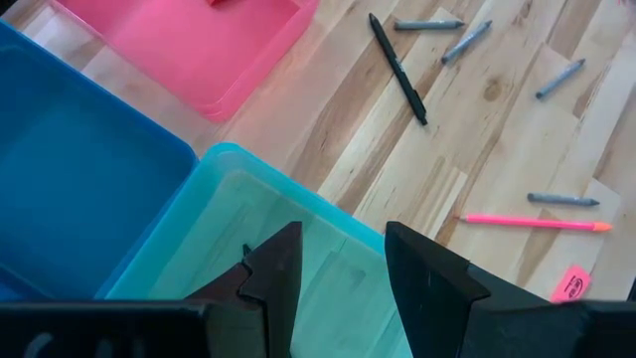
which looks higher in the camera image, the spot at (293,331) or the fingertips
In the camera image, the fingertips appear higher than the spot at (293,331).
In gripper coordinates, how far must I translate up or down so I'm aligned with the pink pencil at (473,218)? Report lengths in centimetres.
Move 10.2 cm down.
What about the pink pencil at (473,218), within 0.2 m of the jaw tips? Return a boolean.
False
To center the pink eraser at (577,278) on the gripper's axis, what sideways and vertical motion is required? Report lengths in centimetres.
You'd move 27.6 cm right and 16.7 cm down.
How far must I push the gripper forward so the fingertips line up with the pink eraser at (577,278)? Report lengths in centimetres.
20.1 cm forward.
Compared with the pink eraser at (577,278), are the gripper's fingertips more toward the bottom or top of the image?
The gripper's fingertips are nearer the top of the image than the pink eraser at (577,278).
